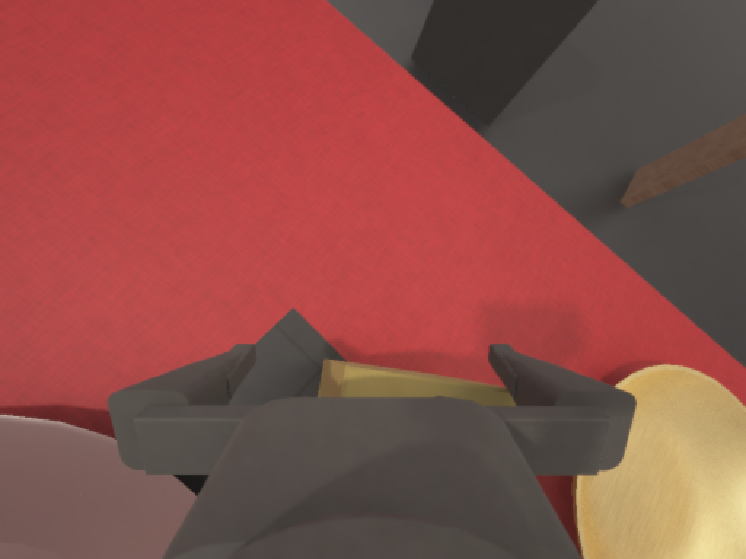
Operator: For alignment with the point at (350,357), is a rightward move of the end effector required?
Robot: No
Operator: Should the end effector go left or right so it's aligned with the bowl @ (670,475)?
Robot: Right
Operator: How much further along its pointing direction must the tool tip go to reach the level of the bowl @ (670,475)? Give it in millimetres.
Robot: 67 mm
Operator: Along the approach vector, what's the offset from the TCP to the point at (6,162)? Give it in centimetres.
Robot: 7.1 cm
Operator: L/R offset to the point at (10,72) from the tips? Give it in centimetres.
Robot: Left by 21.4 cm
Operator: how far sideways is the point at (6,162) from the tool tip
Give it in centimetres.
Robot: Left by 20.5 cm
